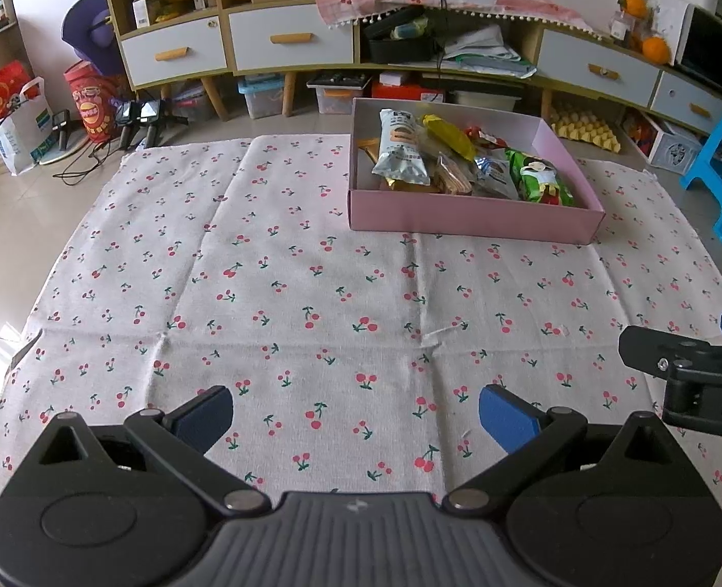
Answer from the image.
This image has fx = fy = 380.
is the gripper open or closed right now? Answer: it's open, with a wide gap between the two fingers.
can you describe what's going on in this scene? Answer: a black gripper is held over a table covered with a patterned cloth, and a pink box full of packaged items sits at the far end. behind it there's a row of low cabinets with pale drawers, with plastic bins and other things stored underneath. more clutter, like a white bag and a red bucket, is on the floor to the left.
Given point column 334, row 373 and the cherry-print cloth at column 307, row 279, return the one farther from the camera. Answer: From the camera's viewpoint, the farther of point column 334, row 373 and the cherry-print cloth at column 307, row 279 is the cherry-print cloth at column 307, row 279.
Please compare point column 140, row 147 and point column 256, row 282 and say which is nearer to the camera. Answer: Of point column 140, row 147 and point column 256, row 282, nearest the camera position is point column 256, row 282.
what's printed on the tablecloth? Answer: small red cherries with green leaves
